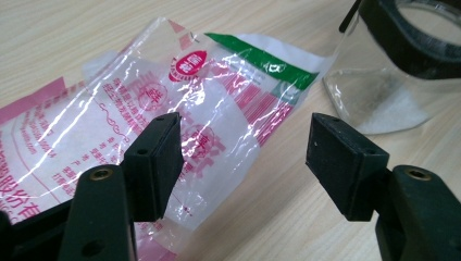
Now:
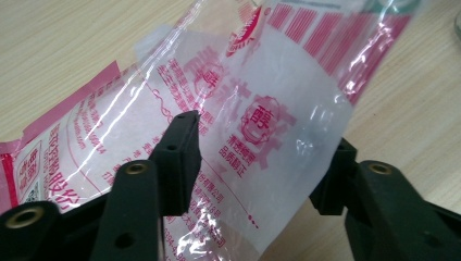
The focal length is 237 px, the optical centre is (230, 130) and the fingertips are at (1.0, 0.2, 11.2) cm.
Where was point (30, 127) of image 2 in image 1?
out of view
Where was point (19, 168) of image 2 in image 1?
out of view
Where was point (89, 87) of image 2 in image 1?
[34, 99]
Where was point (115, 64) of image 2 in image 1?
[61, 80]
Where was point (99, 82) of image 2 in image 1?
[44, 95]
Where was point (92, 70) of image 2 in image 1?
[28, 78]
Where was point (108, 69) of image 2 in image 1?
[53, 84]
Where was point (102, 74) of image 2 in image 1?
[47, 88]
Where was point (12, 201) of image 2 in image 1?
out of view
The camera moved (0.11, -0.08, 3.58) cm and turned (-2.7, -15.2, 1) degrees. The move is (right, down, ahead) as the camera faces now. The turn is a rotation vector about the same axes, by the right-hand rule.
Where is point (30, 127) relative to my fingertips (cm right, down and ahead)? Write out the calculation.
Same point in image 1: out of view, so can't triangulate
Depth ~ 14.5 cm
Right of the camera ~ -12.4 cm
Down from the camera ~ -0.2 cm
From the fingertips = (right, down, depth) - fingertips = (-12.4, -0.2, 14.5) - (1.0, 0.2, 11.2) = (-13.4, -0.4, 3.3) cm
Is that point where the fingertips would close? no
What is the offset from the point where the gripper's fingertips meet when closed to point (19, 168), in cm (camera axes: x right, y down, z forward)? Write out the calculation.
Same point in image 1: out of view, so can't triangulate
Depth ~ 12.5 cm
Right of the camera ~ -11.3 cm
Down from the camera ~ 2.0 cm
From the fingertips = (right, down, depth) - fingertips = (-11.3, 2.0, 12.5) - (1.0, 0.2, 11.2) = (-12.3, 1.8, 1.3) cm
Is that point where the fingertips would close? no
